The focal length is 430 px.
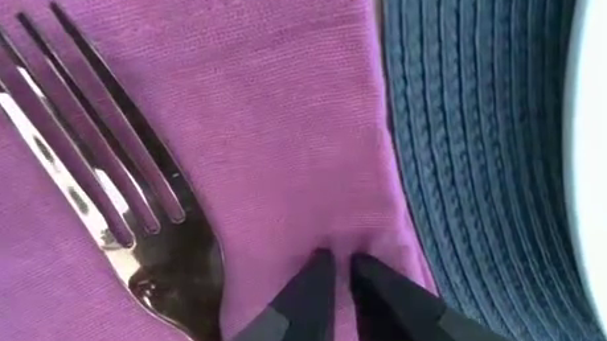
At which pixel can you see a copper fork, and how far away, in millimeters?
(101, 185), 93 millimeters

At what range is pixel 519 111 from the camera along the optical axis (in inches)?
4.39

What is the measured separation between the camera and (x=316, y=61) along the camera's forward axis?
0.092m

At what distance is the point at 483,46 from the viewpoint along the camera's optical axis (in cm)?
10.8

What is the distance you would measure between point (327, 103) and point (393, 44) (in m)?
0.022

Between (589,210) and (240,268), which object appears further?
(589,210)

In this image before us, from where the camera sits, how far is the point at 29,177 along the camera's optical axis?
3.57 inches

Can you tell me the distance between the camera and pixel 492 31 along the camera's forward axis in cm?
10.7

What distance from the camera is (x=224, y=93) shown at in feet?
0.303

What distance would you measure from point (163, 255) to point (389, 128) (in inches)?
2.36

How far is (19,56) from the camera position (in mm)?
86

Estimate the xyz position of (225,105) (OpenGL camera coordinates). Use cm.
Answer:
(-1.7, 1.4, -9.3)

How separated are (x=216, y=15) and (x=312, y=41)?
0.066ft

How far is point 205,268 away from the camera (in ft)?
0.323

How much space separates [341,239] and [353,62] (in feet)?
0.133

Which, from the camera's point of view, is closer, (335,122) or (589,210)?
(335,122)

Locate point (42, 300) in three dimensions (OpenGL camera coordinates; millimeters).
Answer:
(-60, -30, -96)
